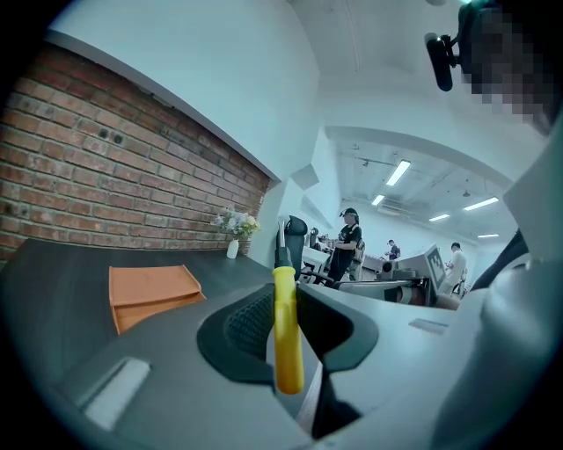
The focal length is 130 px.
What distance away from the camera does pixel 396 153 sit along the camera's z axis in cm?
200.2

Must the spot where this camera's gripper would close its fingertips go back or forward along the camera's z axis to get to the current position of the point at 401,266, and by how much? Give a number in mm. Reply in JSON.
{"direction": "forward", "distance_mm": 46}

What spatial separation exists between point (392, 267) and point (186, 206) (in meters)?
0.82

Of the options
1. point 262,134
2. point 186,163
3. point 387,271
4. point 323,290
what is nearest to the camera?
point 323,290

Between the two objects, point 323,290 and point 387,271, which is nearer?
point 323,290

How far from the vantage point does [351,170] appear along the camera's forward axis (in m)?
3.24

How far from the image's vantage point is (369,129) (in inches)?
36.23

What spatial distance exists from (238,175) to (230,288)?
0.70m

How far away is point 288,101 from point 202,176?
88.0 centimetres

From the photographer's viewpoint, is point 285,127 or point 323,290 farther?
point 285,127

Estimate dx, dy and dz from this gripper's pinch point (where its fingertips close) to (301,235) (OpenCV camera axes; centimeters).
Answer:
(17.3, 6.5, 117.8)

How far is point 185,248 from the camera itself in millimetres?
644

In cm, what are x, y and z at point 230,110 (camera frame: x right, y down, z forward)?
(-25.9, -55.5, 50.9)

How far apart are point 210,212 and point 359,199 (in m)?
5.29

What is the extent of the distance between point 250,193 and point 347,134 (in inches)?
43.99

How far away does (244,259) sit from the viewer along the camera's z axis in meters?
0.85

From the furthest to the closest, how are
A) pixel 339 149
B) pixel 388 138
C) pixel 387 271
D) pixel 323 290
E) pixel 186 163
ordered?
pixel 339 149
pixel 388 138
pixel 186 163
pixel 387 271
pixel 323 290

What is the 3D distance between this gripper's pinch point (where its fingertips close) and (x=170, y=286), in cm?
36.7

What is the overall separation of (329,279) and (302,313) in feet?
4.27

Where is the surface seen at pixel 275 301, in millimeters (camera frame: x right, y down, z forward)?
(-6, 63, 97)

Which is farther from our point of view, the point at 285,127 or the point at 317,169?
the point at 317,169

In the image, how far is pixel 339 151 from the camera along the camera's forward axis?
2655mm

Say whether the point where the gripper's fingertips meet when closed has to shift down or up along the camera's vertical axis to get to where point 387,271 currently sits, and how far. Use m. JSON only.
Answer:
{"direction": "down", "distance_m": 0.022}

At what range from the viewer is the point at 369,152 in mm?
2340

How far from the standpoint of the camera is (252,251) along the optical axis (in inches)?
44.81

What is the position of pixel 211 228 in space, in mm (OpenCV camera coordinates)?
(-449, 37, 778)

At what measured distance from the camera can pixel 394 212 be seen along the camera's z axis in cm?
412.2
